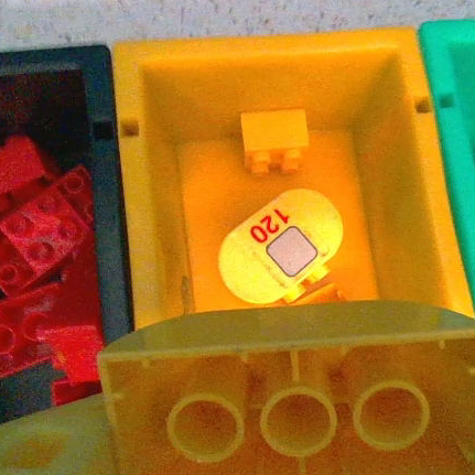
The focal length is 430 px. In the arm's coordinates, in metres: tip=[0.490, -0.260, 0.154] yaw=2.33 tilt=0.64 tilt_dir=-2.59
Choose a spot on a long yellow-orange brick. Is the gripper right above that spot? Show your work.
Long yellow-orange brick: at (297, 354)
Going straight down, the gripper lands at: (302, 411)
Gap right in the image ≈ -0.005 m
Gap up in the image ≈ 0.014 m
Image right, in the arm's axes = (cos(yaw), sin(yaw)) = (cos(2.33), sin(2.33)) = (-0.688, 0.725)
Image up, in the arm's axes = (-sin(yaw), cos(yaw)) = (-0.725, -0.688)
Move = gap right × image right + gap up × image up = -0.005 × (-0.688, 0.725) + 0.014 × (-0.725, -0.688) = (-0.007, -0.013) m
New position = tip + move = (0.490, -0.260) + (-0.007, -0.013) = (0.483, -0.273) m
Length of the move = √((-0.007)² + (-0.013)²) = 0.015 m
Lined up (within 0.02 m)? 0.015 < 0.02, so yes
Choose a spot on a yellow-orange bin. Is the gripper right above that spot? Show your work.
Yellow-orange bin: at (274, 43)
Going straight down, the gripper lands at: (302, 411)
Gap right in the image ≈ -0.003 m
Gap up in the image ≈ 0.126 m
Image right, in the arm's axes = (cos(yaw), sin(yaw)) = (cos(2.33), sin(2.33)) = (-0.688, 0.725)
Image up, in the arm's axes = (-sin(yaw), cos(yaw)) = (-0.725, -0.688)
Move = gap right × image right + gap up × image up = -0.003 × (-0.688, 0.725) + 0.126 × (-0.725, -0.688) = (-0.089, -0.089) m
New position = tip + move = (0.490, -0.260) + (-0.089, -0.089) = (0.401, -0.349) m
Length of the move = √((-0.089)² + (-0.089)²) = 0.126 m
Lined up (within 0.02 m)? 0.126 ≥ 0.02, so no
